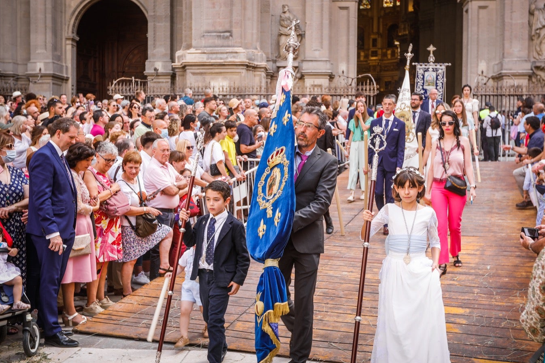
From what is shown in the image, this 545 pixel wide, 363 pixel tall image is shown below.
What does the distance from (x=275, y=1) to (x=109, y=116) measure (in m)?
16.1

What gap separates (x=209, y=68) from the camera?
24.4 m

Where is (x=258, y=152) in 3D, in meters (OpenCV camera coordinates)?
(-0.26, -0.54, 12.33)

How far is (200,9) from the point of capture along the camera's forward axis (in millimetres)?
24888

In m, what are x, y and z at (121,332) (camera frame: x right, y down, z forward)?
(-1.53, 1.53, 6.70)

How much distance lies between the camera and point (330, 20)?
26.8m

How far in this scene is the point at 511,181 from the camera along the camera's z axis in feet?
49.9

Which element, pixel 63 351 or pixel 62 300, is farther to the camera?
pixel 62 300

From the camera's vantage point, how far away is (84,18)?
3197 centimetres

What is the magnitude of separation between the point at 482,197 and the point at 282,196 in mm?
9256

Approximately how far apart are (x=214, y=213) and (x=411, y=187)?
1741 mm

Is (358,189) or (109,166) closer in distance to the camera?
(109,166)

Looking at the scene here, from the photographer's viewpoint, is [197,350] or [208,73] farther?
[208,73]

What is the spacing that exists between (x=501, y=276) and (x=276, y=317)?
13.5 ft

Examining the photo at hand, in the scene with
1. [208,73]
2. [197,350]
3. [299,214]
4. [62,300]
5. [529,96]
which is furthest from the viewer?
[208,73]

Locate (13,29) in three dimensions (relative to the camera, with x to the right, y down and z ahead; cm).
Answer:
(-1099, -646, 2818)

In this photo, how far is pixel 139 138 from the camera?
1015 cm

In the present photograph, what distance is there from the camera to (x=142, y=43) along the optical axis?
33.4 meters

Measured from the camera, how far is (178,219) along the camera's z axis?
7.55m

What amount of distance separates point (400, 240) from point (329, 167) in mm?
851

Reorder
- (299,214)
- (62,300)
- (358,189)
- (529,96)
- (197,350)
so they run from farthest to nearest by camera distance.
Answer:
(529,96) → (358,189) → (62,300) → (197,350) → (299,214)

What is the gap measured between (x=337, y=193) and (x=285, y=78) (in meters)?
4.75

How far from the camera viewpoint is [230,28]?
24532 millimetres
